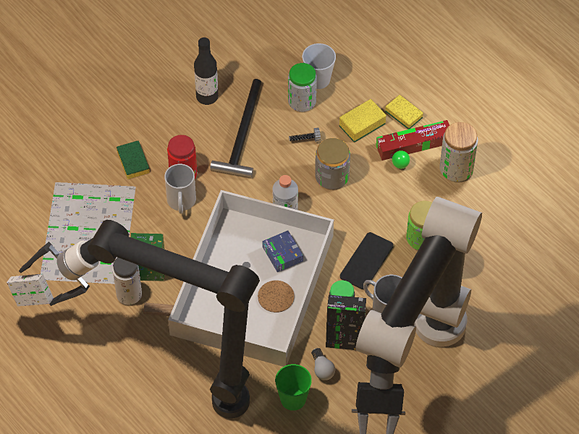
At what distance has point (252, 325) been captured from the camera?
14.893 ft

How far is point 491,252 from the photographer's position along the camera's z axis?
466.0 cm

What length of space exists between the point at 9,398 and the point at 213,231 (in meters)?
0.679

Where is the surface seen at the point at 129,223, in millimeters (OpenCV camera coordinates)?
(-410, 16, 4708)

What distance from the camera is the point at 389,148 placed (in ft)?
15.706

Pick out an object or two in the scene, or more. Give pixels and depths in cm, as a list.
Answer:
- hammer [240, 138]: 482.3 cm
- box [282, 251]: 462.3 cm

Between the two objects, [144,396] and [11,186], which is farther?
[11,186]

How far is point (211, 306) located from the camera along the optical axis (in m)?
4.570

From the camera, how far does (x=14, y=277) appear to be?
14.416 feet

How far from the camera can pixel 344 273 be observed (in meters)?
4.616

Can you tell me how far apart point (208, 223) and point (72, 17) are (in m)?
0.832

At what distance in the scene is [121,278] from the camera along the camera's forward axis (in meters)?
4.470

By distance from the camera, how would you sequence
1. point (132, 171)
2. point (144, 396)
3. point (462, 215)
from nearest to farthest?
point (462, 215), point (144, 396), point (132, 171)

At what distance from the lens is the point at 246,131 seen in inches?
190.67

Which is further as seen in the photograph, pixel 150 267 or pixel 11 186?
pixel 11 186

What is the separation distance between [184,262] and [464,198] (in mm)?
999

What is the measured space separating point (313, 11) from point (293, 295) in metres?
0.922

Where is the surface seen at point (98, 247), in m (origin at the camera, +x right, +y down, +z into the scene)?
(-0.436, 0.070, 4.186)
